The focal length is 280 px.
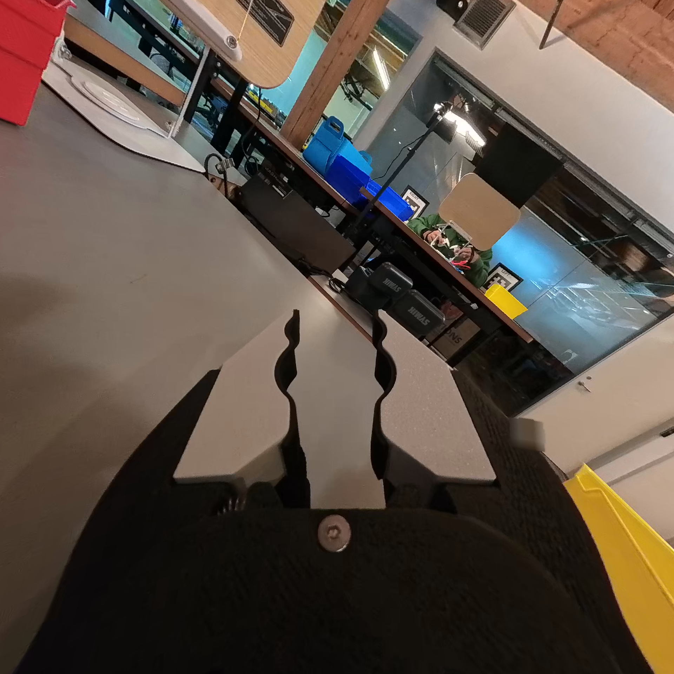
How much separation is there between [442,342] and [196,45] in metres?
4.742

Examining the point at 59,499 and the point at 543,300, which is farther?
the point at 543,300

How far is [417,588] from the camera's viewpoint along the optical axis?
44 millimetres

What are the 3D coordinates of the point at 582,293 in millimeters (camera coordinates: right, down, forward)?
(2717, -479, 3125)

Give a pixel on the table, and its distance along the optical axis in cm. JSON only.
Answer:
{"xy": [109, 255], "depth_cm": 20.0}

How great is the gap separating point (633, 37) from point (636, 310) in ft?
8.127

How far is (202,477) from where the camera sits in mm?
63

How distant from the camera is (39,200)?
19.4cm

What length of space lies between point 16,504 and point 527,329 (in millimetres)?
4062

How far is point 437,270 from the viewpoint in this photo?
160.4 cm

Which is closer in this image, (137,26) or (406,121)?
(137,26)

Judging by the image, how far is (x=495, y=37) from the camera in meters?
2.883

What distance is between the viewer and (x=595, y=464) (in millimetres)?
3367

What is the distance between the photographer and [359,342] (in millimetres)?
383

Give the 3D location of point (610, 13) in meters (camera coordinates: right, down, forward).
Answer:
(2.429, -2.872, 2.513)

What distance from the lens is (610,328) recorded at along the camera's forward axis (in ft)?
10.186

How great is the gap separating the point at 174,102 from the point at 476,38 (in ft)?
12.777
